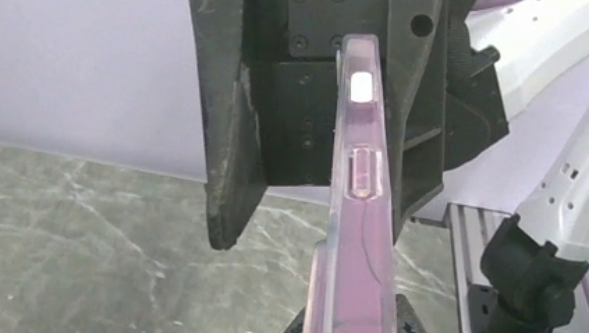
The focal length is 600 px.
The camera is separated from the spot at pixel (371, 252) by 8.7 centimeters.
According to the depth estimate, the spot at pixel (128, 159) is 88.9 centimeters from the camera.
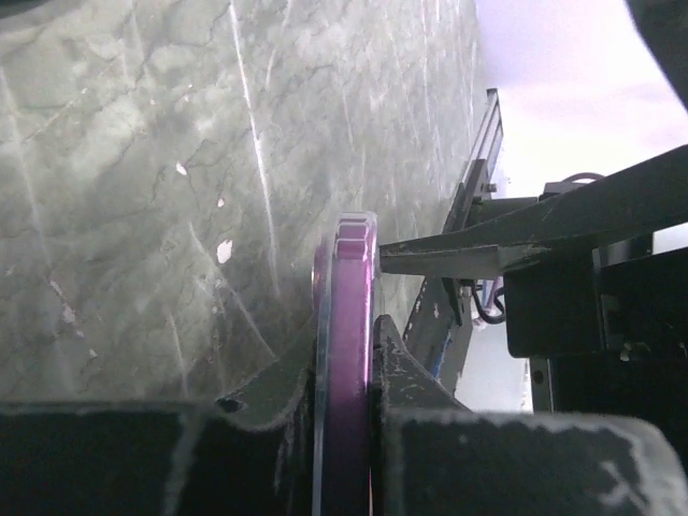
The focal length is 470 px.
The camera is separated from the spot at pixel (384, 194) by 26.9 centimeters.
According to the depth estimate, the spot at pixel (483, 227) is 16.8 centimeters from the camera.
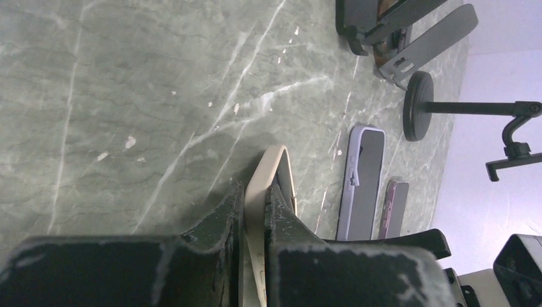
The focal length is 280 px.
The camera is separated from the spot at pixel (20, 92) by 9.9 centimeters.
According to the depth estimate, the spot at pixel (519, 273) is 17.3 centimeters from the camera.
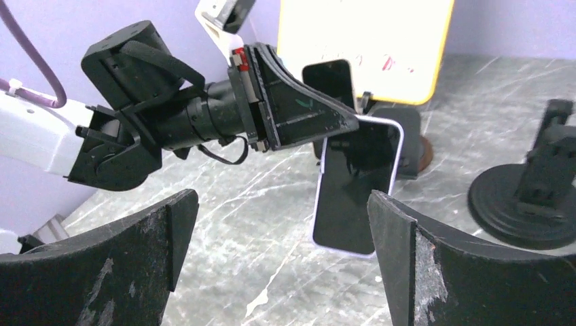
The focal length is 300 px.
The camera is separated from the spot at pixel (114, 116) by 29.7 centimeters.
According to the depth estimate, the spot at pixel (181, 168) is 61.8 centimeters from the camera.
